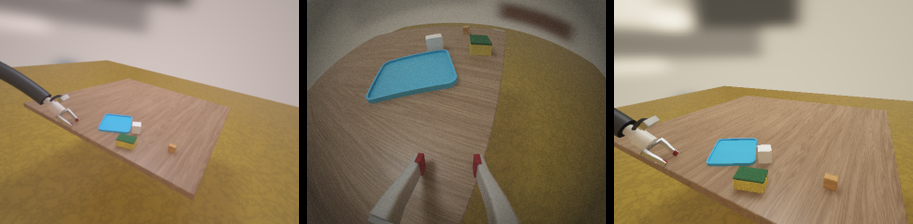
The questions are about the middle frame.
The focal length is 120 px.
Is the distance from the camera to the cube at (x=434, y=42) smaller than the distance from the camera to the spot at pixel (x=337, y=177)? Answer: No
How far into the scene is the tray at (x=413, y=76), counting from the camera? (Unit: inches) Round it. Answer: Around 10in.
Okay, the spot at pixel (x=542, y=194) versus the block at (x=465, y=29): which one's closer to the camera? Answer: Closer: the block at (x=465, y=29)
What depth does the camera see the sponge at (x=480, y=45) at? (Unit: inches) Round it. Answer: Roughly 11in from the viewpoint.
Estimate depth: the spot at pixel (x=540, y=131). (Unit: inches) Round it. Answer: Around 33in.
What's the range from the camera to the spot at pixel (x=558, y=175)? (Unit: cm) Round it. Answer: Approximately 58cm.
